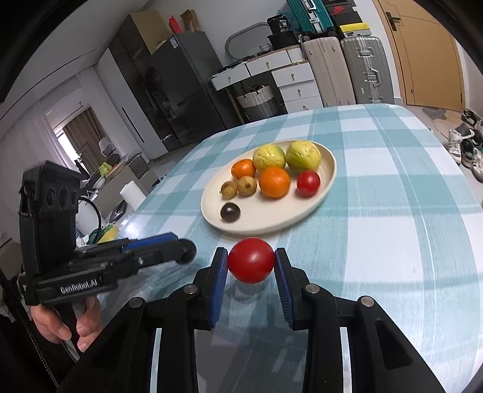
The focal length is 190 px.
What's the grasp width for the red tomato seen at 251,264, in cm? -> 3.1
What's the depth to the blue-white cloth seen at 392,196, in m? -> 0.169
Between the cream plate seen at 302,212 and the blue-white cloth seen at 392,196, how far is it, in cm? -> 11.7
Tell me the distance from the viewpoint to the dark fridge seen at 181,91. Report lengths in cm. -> 174.0
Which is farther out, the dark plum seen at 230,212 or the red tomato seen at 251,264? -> dark plum
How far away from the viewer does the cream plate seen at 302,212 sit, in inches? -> 7.0
